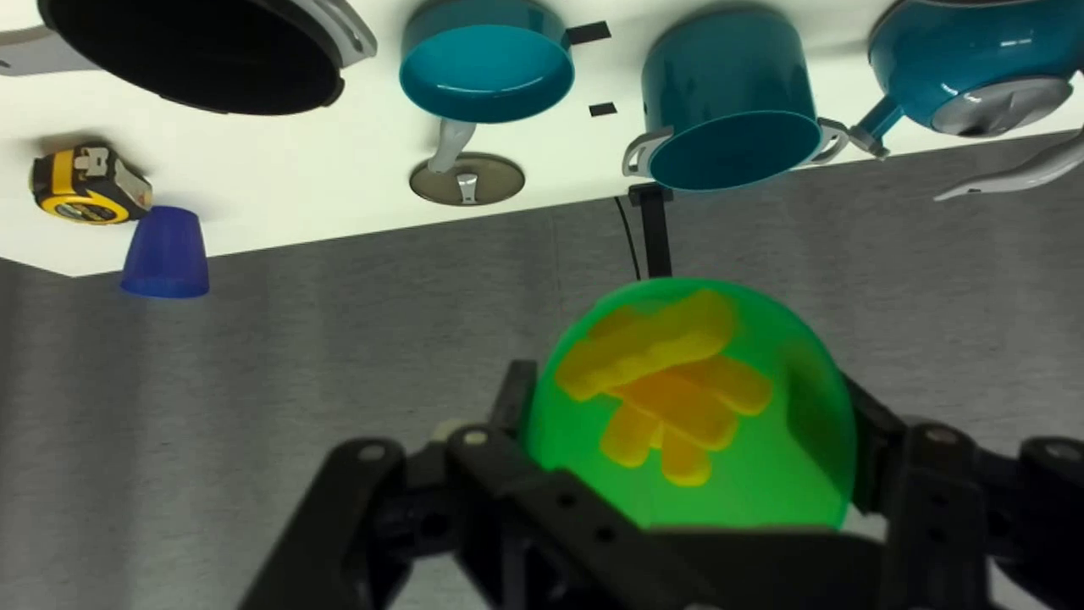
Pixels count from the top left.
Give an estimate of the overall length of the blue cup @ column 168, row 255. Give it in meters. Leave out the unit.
0.088
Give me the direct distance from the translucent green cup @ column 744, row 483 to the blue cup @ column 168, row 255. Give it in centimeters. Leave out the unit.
60.2
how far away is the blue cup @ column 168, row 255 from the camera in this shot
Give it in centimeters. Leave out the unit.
58.7
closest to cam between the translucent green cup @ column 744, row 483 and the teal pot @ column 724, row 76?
translucent green cup
